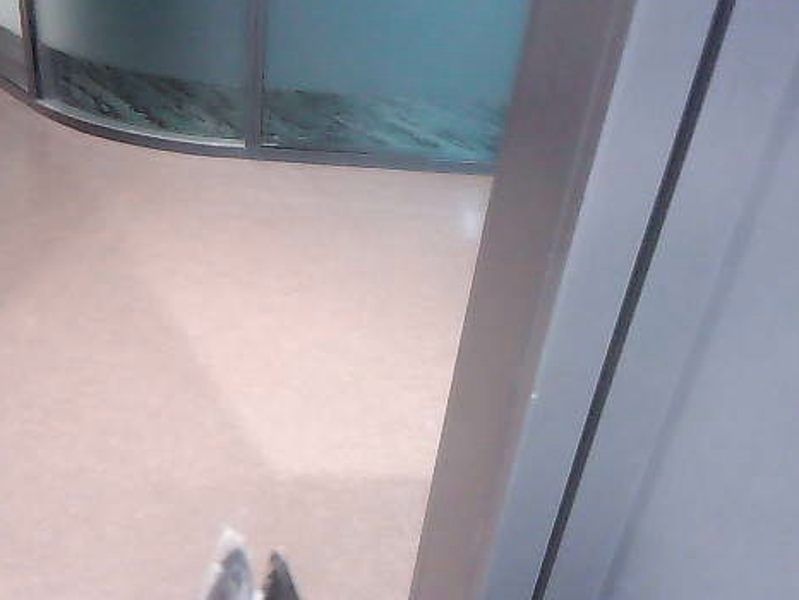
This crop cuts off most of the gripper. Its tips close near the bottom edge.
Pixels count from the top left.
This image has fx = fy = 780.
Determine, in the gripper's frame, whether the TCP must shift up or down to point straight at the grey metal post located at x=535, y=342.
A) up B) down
B) down
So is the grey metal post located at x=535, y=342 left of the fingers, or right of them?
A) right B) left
A) right
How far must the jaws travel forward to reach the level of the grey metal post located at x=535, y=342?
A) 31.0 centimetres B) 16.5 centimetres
B) 16.5 centimetres
